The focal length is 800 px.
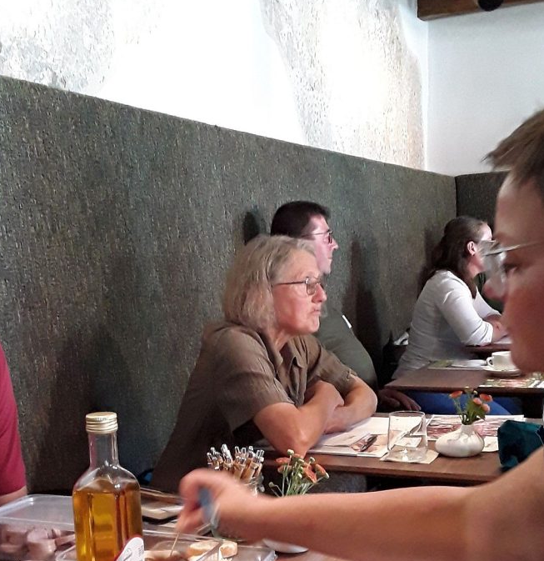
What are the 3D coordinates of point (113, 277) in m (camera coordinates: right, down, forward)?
(-0.50, -0.01, 2.52)

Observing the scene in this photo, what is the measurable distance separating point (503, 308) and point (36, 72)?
1.82m

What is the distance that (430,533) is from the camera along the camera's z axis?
117 centimetres

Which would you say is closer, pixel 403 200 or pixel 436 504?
pixel 436 504

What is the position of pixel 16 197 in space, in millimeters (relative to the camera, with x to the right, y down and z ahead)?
(-685, -224, 2104)

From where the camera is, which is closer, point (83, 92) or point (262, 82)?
point (83, 92)

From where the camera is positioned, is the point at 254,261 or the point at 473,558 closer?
the point at 473,558

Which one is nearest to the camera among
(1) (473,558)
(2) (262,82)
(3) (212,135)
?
(1) (473,558)

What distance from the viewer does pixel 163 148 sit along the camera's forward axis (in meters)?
2.78

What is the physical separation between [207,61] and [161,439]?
1.58 meters

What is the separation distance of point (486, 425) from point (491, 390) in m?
0.75

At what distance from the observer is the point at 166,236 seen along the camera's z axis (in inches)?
110

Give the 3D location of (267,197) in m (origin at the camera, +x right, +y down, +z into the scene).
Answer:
(-0.02, -0.37, 3.56)

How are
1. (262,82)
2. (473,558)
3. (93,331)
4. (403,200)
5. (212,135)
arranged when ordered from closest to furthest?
(473,558), (93,331), (212,135), (262,82), (403,200)

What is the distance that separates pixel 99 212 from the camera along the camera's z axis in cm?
245

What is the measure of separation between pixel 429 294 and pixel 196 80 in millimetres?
1968

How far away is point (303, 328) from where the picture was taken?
260 cm

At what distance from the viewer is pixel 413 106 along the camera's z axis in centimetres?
646

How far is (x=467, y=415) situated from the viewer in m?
2.27

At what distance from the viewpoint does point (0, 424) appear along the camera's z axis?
164 centimetres

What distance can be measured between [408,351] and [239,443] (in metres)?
2.42

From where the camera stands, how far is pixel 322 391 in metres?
2.58

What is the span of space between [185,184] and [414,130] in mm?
3941
